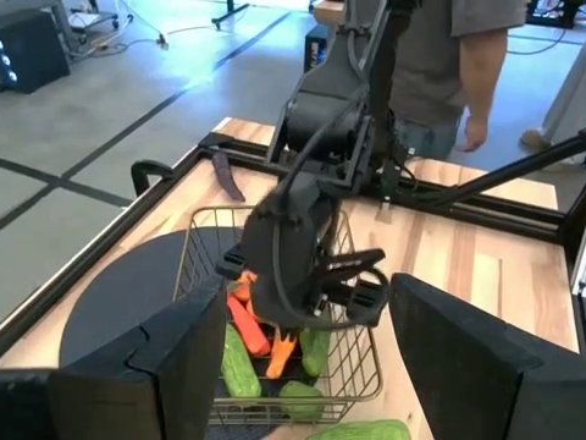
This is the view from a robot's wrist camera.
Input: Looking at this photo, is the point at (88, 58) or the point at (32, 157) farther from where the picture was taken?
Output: The point at (88, 58)
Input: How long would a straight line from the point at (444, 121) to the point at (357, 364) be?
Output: 29.7 inches
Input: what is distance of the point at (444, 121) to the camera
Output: 41.4 inches
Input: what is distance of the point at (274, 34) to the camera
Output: 164.9 inches
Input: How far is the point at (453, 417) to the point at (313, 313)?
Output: 12.4 inches
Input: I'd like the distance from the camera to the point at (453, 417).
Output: 3.0 inches
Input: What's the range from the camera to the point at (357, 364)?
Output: 20.9 inches
